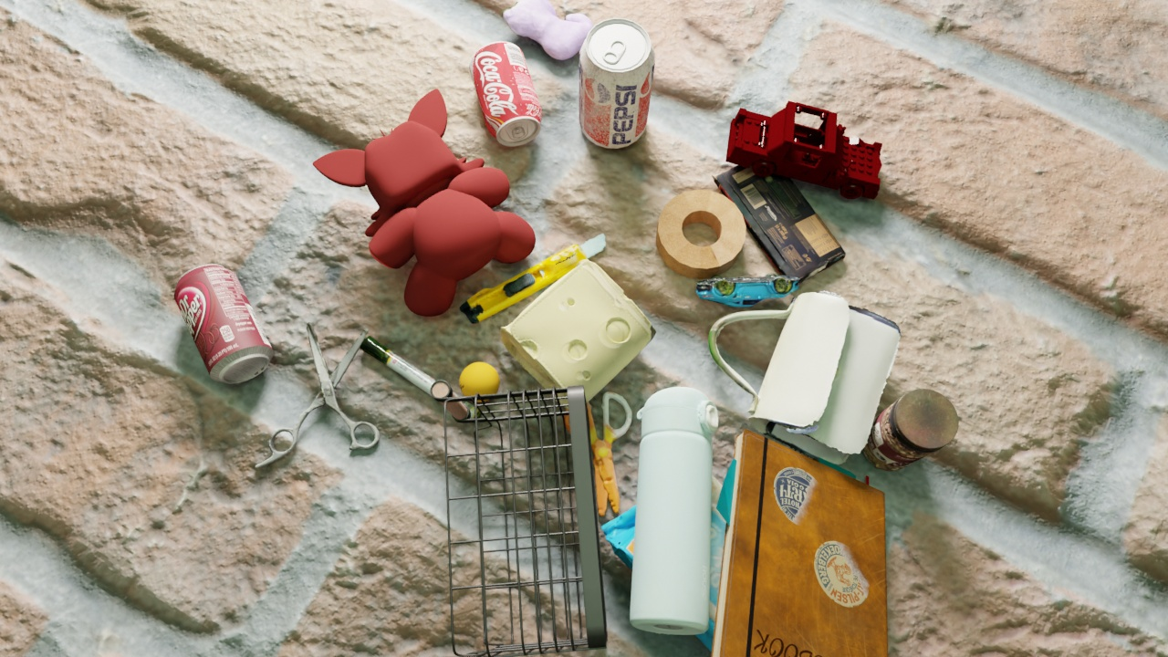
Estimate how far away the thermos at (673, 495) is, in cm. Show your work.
Opposite edges: (679, 386), (668, 635)
Real size parallel to the image plane ≈ 21.6 cm
Size in pixels = √((679 − 668)² + (635 − 386)²) = 249 px
Focal length ≈ 840 px
Depth = focal length × real size ÷ size in pixels = 840 × 21.6 ÷ 249 = 72.9 cm
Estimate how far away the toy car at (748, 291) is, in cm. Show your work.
Opposite edges: (695, 291), (798, 287)
Real size parallel to the image plane ≈ 10.6 cm
Size in pixels = √((798 − 695)² + (291 − 287)²) = 103 px
Depth = focal length × real size ÷ size in pixels = 840 × 10.6 ÷ 103 = 86.4 cm
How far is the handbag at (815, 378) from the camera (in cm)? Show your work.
Opposite edges: (712, 325), (879, 402)
Real size parallel to the image plane ≈ 18.2 cm
Size in pixels = √((879 − 712)² + (402 − 325)²) = 184 px
Depth = focal length × real size ÷ size in pixels = 840 × 18.2 ÷ 184 = 83.1 cm
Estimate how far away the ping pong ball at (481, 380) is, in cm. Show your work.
Opposite edges: (458, 378), (500, 378)
Real size parallel to the image plane ≈ 4.1 cm
Size in pixels = 500 − 458 = 42 px
Depth = focal length × real size ÷ size in pixels = 840 × 4.1 ÷ 42 = 82.0 cm
